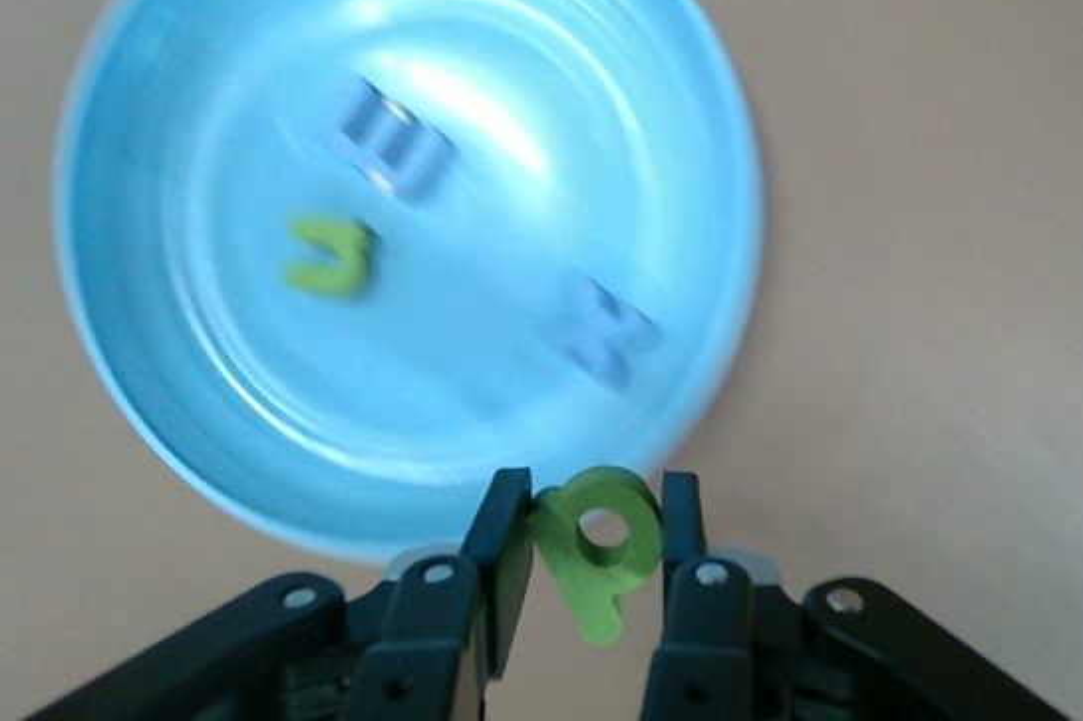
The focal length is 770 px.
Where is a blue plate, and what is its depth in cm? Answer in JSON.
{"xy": [412, 223], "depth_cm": 23.1}
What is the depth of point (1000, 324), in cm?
22.9
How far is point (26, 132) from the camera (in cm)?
24.4
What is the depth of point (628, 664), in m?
0.236
